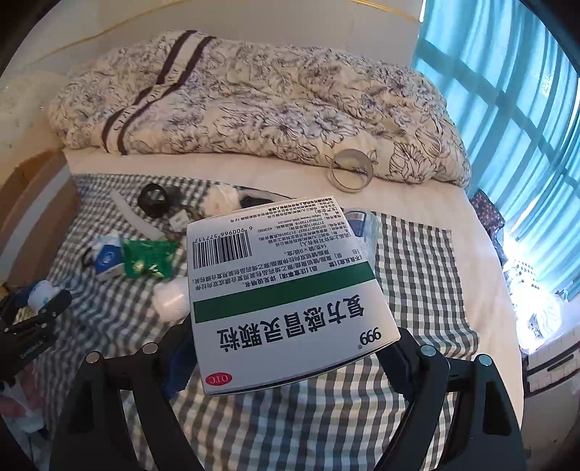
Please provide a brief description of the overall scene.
The photo shows a light-coloured surface resembling a bed, with various small items scattered over patterned fabric and a bunched floral textile behind them. Black gripper jaws are in the foreground, and a bright blue curtain hangs on the right.
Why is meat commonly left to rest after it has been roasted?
Resting helps the meat retain its juices when it is carved.
When you look at this picture and think about how far things are from the camera, which would you say is nearer, the medicine carton at [286, 290] or the point at [255, 399]?
The medicine carton at [286, 290].
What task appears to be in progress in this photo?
Picking up a printed carton
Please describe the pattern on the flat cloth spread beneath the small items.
The cloth has a dark and light checked pattern.
